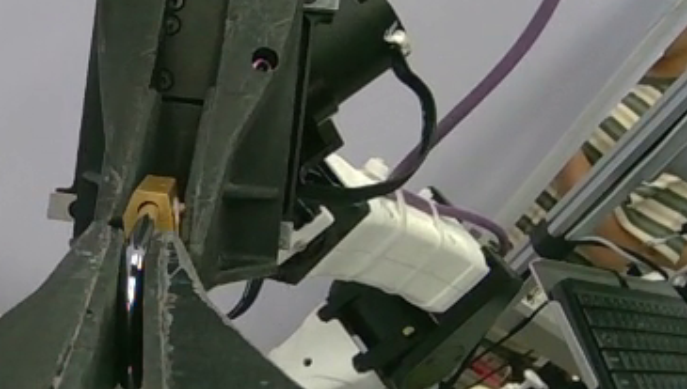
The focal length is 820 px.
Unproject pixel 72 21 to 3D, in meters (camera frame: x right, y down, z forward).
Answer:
(-0.265, -0.170, 0.762)

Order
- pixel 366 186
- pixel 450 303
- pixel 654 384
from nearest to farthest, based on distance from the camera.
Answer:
1. pixel 366 186
2. pixel 450 303
3. pixel 654 384

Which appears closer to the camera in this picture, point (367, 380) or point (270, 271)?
point (270, 271)

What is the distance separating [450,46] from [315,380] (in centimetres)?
38.3

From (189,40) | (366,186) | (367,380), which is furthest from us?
(367,380)

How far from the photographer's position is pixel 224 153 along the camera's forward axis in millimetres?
204

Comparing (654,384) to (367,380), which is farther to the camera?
(654,384)

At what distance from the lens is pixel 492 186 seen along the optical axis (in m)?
0.916

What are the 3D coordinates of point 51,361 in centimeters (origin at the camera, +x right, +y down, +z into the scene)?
(-3.0, 1.8, 8.2)

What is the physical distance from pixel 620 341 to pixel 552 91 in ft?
0.826

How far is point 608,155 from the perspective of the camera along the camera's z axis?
80.2 centimetres

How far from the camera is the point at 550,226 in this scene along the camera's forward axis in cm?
81.7

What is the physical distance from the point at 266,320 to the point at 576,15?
44.2cm

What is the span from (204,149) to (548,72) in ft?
2.318

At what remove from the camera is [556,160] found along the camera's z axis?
0.894 metres

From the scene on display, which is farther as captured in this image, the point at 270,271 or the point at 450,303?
the point at 450,303

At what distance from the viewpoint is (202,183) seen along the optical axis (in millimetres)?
197

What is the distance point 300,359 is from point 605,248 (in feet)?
1.268

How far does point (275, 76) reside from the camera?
22.7cm

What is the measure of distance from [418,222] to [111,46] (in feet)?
0.989

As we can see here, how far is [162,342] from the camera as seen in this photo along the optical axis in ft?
0.295

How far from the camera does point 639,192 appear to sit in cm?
89.6

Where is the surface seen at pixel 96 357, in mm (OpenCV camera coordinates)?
(-30, 20, 96)
